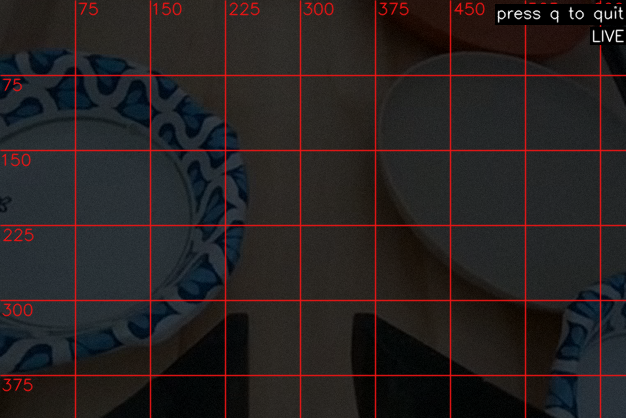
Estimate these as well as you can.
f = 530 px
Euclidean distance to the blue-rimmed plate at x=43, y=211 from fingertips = 229 millimetres
